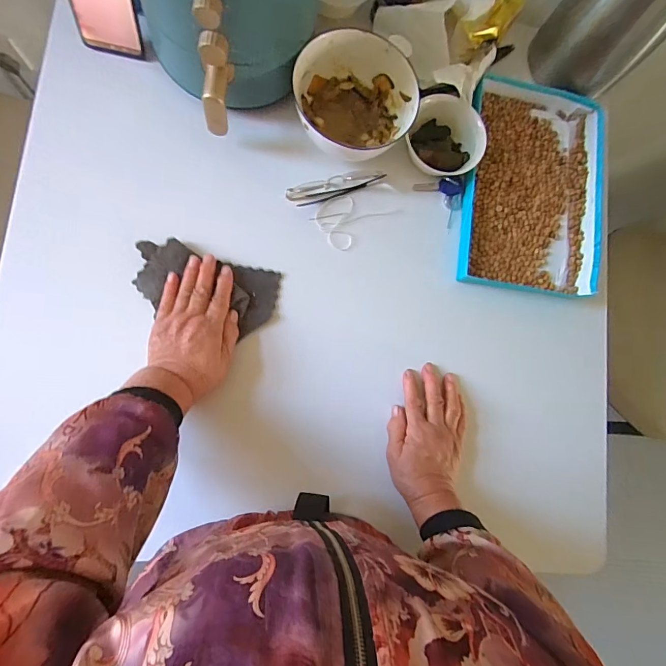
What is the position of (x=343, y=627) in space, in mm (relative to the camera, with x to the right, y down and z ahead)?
(5, 141, 195)

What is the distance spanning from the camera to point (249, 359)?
19.64 inches

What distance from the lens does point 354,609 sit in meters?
0.20

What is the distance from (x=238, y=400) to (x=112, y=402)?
0.503 ft

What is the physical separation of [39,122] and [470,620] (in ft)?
2.09

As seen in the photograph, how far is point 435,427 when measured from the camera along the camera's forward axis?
0.49 m

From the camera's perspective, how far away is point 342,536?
281mm

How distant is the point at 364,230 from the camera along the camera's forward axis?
536 mm

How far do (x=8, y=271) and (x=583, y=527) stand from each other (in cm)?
79.4

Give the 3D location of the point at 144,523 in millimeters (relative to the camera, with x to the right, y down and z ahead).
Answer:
(-166, 168, 357)

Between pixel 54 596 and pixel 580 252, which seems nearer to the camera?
pixel 54 596

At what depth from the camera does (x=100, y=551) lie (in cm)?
28.3

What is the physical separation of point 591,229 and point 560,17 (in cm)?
27.9

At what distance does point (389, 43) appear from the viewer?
0.48m

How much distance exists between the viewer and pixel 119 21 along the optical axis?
455mm

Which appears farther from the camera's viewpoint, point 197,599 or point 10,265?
point 10,265

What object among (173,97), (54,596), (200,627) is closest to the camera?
(200,627)

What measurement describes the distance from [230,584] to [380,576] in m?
0.08

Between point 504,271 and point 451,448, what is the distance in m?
0.25

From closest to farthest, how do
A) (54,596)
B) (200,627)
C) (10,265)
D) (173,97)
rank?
(200,627), (54,596), (10,265), (173,97)

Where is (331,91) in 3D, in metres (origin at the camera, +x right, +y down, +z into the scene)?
(-0.002, -0.311, 0.523)

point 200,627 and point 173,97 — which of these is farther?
point 173,97

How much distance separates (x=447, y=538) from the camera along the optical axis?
0.41 m
